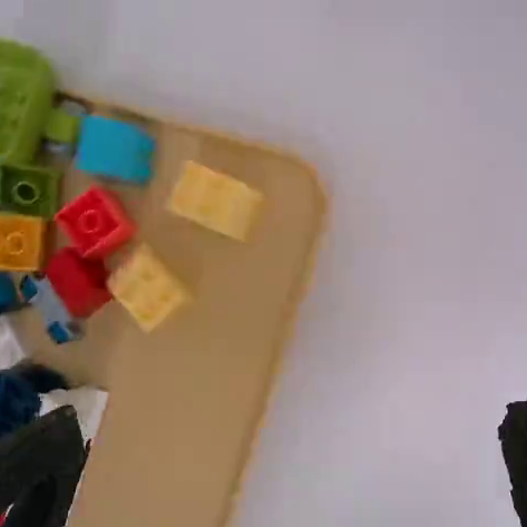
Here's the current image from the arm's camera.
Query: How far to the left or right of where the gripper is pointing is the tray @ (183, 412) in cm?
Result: Left: 6.7cm.
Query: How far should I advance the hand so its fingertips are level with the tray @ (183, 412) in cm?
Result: 13.2cm.
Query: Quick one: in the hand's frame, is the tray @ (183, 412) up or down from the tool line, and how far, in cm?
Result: Down: 12.3cm.
